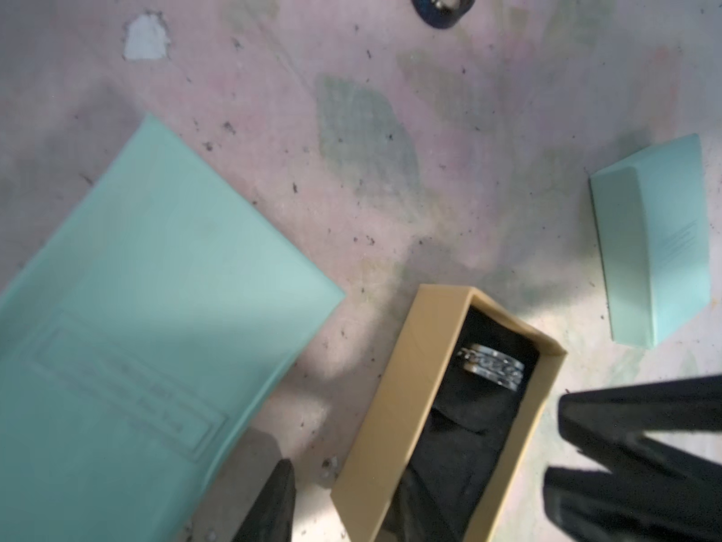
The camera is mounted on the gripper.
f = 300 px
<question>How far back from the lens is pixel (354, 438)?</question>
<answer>0.100 meters</answer>
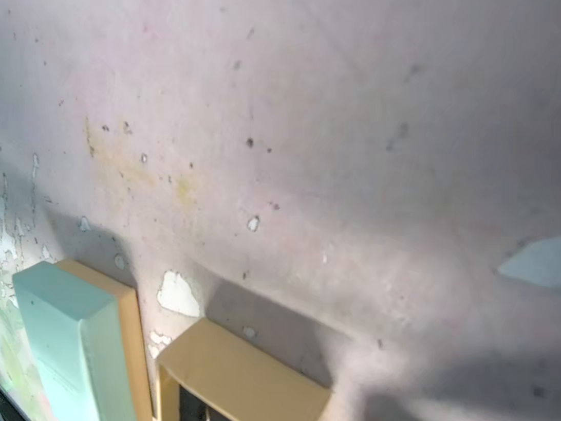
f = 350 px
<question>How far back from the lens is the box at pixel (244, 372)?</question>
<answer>0.101 meters</answer>
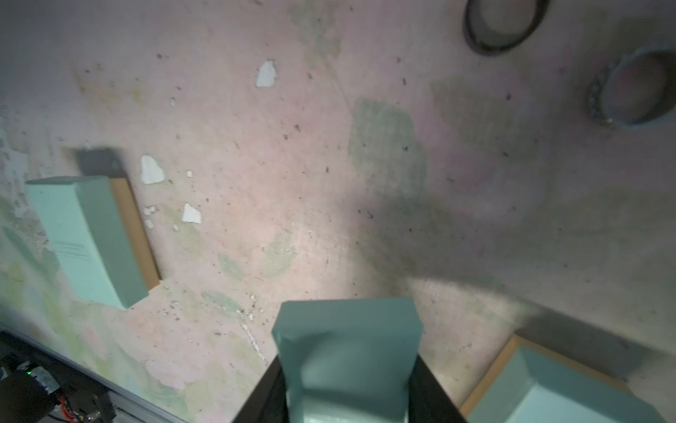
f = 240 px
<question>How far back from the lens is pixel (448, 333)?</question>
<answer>0.124 meters</answer>
